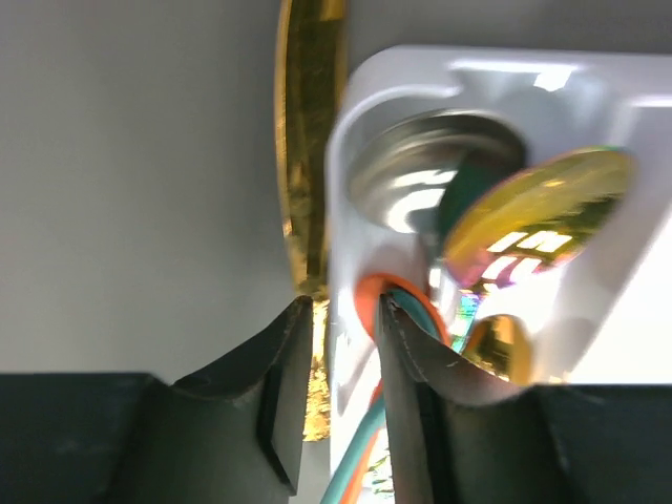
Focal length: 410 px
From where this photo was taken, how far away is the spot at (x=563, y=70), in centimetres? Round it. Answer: 11 centimetres
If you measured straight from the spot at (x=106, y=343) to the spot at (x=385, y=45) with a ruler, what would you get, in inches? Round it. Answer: 7 inches
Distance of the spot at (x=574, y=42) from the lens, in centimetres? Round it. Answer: 10 centimetres
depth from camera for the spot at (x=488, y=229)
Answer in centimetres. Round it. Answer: 13 centimetres
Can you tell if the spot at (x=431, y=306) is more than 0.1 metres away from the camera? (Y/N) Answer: Y
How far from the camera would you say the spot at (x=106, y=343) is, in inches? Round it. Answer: 8 inches
